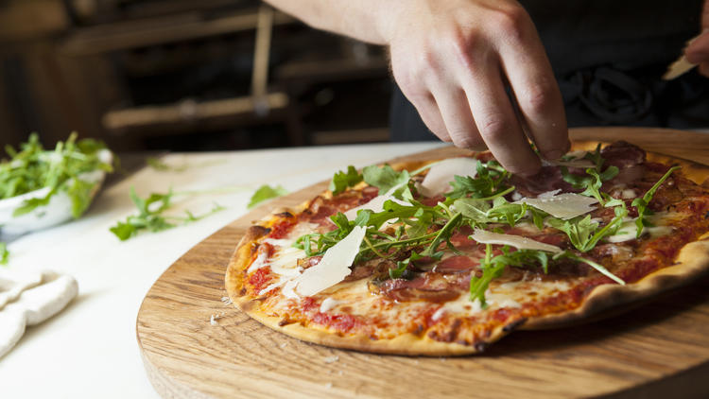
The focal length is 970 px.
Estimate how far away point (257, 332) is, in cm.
53.1
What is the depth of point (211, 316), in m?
0.555
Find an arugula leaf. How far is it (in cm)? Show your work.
Position in the image: (154, 216)
Endpoints: (109, 229), (223, 207)
Apparent size = √((223 - 109)² + (229 - 207)²) = 116 px
Physical size ≈ 9.0 cm
Depth = focal length · physical size / apparent size = 970 · 9.0 / 116 = 75.3 cm
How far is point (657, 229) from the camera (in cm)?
55.1
